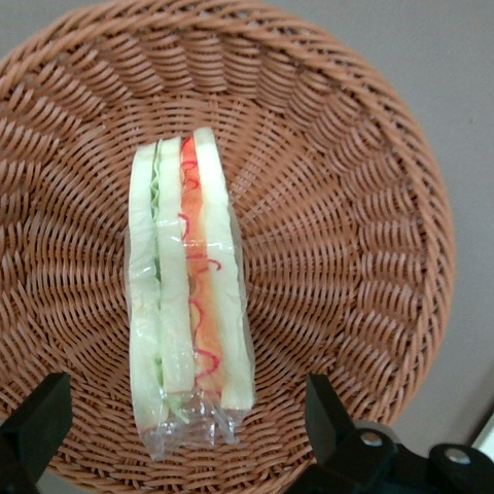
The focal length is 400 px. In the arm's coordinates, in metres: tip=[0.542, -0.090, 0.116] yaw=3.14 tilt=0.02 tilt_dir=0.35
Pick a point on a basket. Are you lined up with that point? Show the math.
Basket: pixel (338, 195)
Where the gripper would land: (191, 380)
Error right in the picture ≈ 0.085 m
Error up in the picture ≈ 0.071 m
Picture right, in the arm's axes = (cos(yaw), sin(yaw)) = (cos(3.14), sin(3.14)) = (-1.000, 0.002)
Picture up, in the arm's axes = (-sin(yaw), cos(yaw)) = (-0.002, -1.000)
Move = error right × picture right + error up × picture up = 0.085 × (-1.000, 0.002) + 0.071 × (-0.002, -1.000) = (-0.085, -0.071) m
Target = tip + move = (0.542, -0.090) + (-0.085, -0.071) = (0.457, -0.161) m
Distance to move = √((-0.085)² + (-0.071)²) = 0.111 m
Lined up (within 0.02 m)? 0.111 ≥ 0.02, so no
